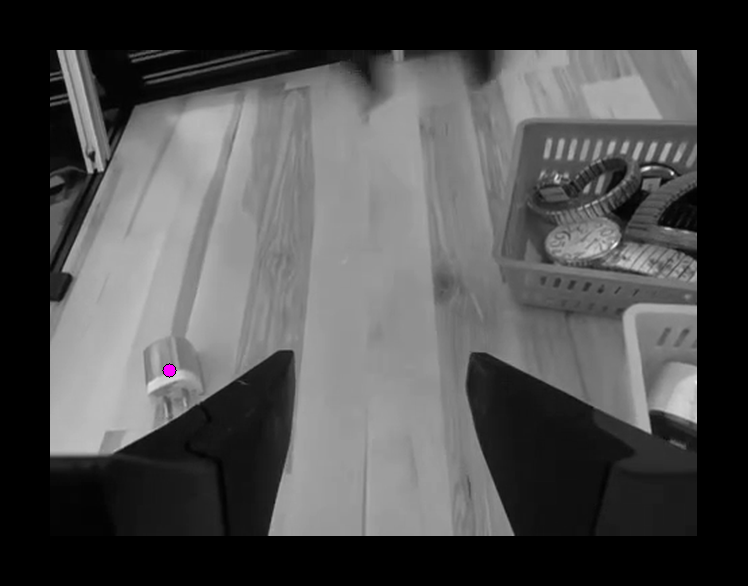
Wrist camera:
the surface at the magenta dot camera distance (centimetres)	27
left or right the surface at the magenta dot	left
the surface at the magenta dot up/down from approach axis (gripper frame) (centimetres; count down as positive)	8
